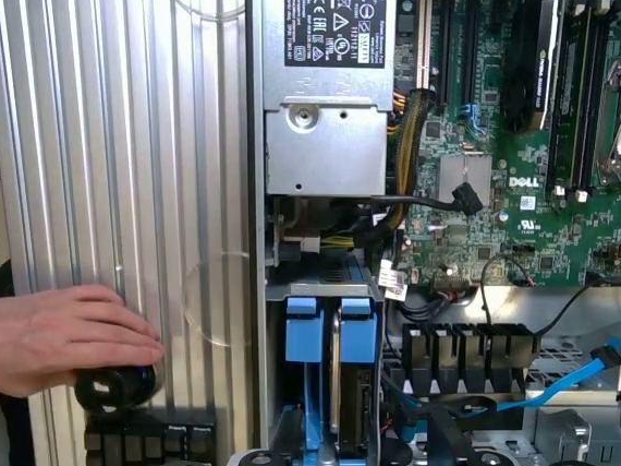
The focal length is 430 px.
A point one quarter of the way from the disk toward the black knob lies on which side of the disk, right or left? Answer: left
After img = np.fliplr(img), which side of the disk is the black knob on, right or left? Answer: right
